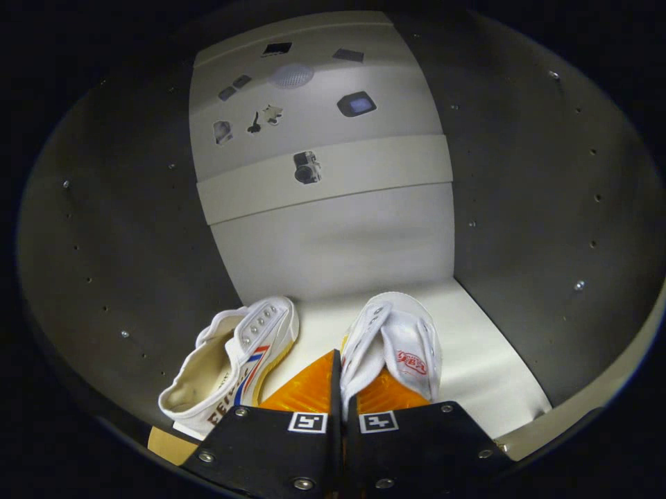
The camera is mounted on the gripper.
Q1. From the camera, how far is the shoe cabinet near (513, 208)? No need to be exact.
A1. approximately 14 cm

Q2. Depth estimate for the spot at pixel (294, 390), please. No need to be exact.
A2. approximately 9 cm

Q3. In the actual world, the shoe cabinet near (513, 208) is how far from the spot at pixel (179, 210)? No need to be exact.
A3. approximately 35 cm

